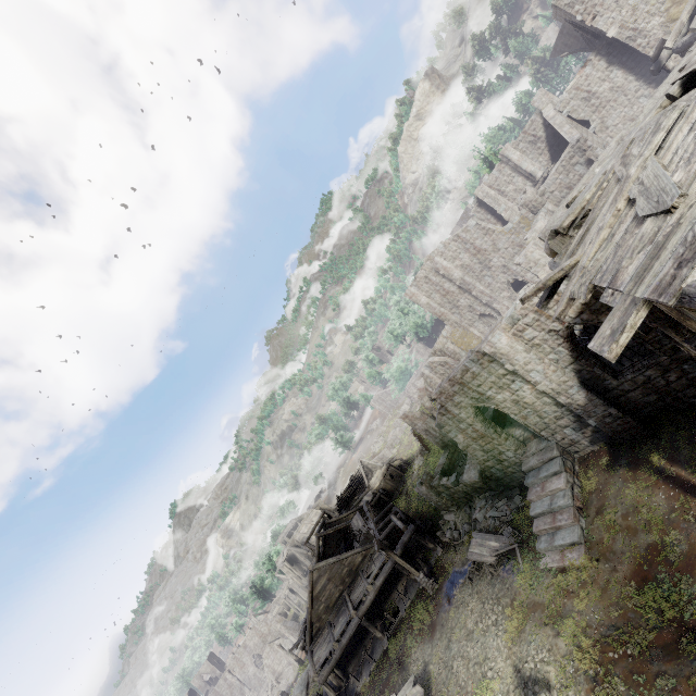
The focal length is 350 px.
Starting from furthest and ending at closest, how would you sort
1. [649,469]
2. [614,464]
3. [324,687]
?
[324,687] > [614,464] > [649,469]

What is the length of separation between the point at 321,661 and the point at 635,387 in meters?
25.6

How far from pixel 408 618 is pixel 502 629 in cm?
987

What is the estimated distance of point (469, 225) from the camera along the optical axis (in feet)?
108

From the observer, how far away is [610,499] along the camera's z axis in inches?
573

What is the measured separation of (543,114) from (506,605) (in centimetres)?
3670

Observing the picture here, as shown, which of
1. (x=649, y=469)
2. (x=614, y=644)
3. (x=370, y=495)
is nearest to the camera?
(x=614, y=644)

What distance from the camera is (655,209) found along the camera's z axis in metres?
4.16

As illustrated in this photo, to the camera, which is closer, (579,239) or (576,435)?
(579,239)

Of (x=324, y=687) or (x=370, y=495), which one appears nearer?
(x=324, y=687)

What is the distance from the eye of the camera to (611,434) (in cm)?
1555

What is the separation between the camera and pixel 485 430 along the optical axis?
64.3 feet

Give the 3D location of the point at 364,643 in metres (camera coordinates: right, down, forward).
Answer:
(1.22, 21.45, 25.28)

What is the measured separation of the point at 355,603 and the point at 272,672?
48453mm

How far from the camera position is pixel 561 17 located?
1104 inches

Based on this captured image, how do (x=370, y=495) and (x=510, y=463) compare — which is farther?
(x=370, y=495)

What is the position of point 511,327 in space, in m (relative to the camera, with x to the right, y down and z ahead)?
(7.23, -0.89, 15.37)

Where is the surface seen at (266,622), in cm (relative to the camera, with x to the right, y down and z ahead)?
(-1567, 5311, 6731)

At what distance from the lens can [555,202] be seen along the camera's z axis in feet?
94.4

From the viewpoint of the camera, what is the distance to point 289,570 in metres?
58.7

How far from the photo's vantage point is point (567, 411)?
53.9 ft

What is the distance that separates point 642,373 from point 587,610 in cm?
914

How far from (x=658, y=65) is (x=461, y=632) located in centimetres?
3317
